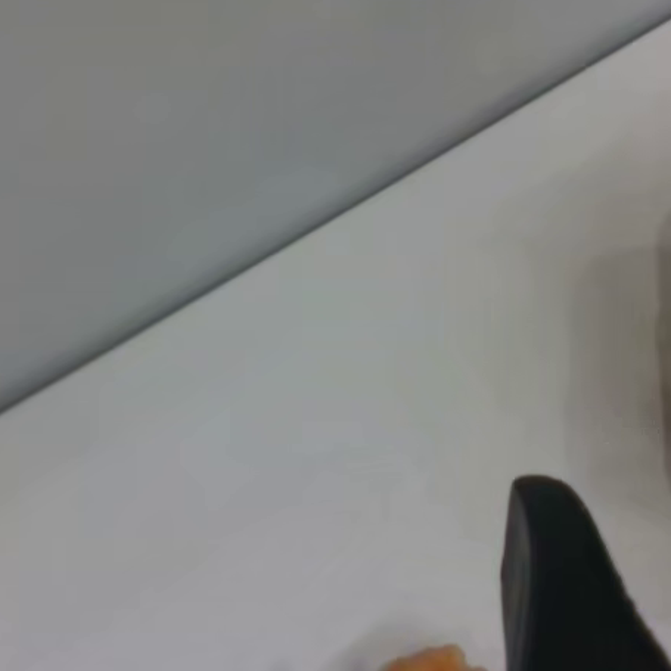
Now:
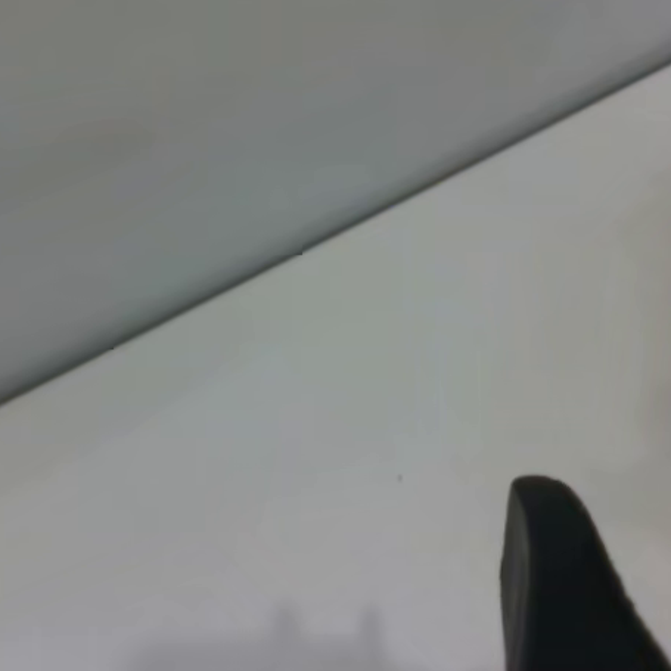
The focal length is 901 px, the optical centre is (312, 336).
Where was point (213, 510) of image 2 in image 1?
[155, 518]
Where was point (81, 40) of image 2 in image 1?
[12, 136]
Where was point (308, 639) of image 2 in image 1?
[242, 618]
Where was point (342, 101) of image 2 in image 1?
[241, 164]
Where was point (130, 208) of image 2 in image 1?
[67, 266]
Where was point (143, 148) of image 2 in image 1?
[73, 216]
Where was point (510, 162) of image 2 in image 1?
[397, 204]
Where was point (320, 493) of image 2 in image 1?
[247, 495]
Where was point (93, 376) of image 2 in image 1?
[47, 413]
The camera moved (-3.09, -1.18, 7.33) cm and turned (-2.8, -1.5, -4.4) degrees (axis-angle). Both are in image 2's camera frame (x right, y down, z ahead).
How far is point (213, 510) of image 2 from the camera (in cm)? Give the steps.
Match in image 1: (155, 518)
Lens distortion: small
Without the rotation = (155, 518) rotated by (2.8, 1.5, 4.4) degrees = (169, 460)
Disparity in y = 460 - 510 = -50 px
Pixels from centre = 460 - 336 = 124 px
Depth = (focal length * move down - pixels from centre * move ahead) / disparity = (901 * (-1.18) - 124 * 7.33) / (-50) = (-1063.18 - 908.92) / (-50) = -1972.1 / (-50) = 39.4 cm
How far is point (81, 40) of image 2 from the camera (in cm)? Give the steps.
Match in image 1: (12, 136)
Lens distortion: small
Without the rotation = (12, 136) rotated by (2.8, 1.5, 4.4) degrees = (52, 69)
Disparity in x = 52 - 81 = -29 px
Pixels from centre = 52 - 312 = -260 px
Depth = (focal length * move right - pixels from centre * move ahead) / disparity = (901 * (-3.09) - (-260) * 7.33) / (-29) = (-2784.09 - (-1905.8)) / (-29) = -878.29 / (-29) = 30.3 cm
